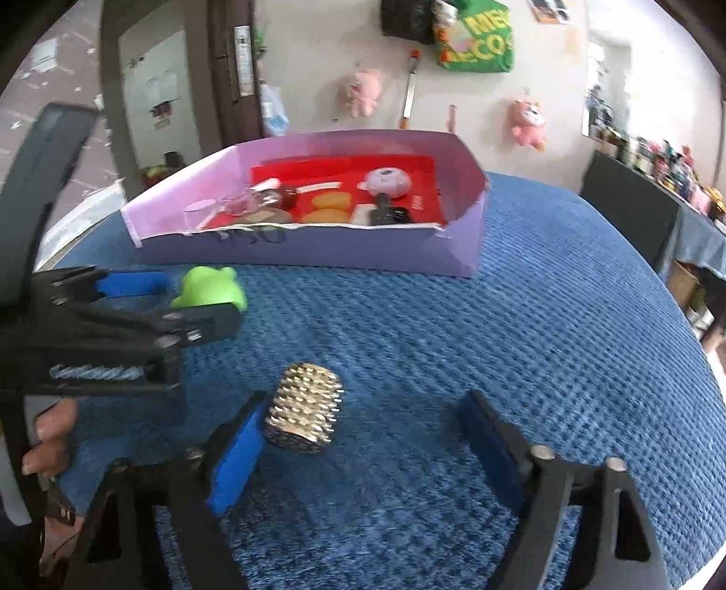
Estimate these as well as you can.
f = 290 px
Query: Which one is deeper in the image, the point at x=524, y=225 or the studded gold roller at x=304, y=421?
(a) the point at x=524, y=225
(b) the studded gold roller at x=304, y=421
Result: a
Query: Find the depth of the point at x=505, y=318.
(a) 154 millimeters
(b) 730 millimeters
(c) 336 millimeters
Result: a
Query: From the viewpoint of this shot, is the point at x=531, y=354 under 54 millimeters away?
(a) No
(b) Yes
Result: a
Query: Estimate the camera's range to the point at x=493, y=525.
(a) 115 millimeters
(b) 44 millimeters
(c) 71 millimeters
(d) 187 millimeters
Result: c
